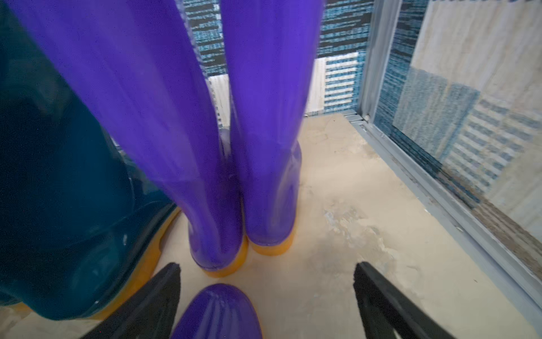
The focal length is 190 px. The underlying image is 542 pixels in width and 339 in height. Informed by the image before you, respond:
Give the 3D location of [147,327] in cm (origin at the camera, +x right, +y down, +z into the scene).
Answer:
(-4.6, 5.7, 7.3)

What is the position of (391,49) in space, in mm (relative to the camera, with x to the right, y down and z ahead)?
(244, -217, 376)

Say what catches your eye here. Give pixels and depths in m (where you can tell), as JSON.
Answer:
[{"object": "teal boot", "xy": [58, 190], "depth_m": 0.145}, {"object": "frame rail", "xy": [410, 170]}]

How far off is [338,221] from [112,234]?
0.247 metres

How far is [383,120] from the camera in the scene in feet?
1.416

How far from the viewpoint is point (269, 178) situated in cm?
14.0

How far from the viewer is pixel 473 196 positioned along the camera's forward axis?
26.8cm

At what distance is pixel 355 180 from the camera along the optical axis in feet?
0.945

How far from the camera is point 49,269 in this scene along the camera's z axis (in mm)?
151

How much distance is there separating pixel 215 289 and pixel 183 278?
0.076 meters

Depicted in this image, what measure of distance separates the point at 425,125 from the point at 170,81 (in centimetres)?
39.9

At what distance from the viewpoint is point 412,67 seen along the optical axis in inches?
13.16

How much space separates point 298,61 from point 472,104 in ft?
1.008

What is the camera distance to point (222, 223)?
165mm

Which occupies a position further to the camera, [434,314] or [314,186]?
[314,186]

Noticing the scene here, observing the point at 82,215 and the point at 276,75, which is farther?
the point at 82,215

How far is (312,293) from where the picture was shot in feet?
0.624

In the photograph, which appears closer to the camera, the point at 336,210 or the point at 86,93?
the point at 86,93
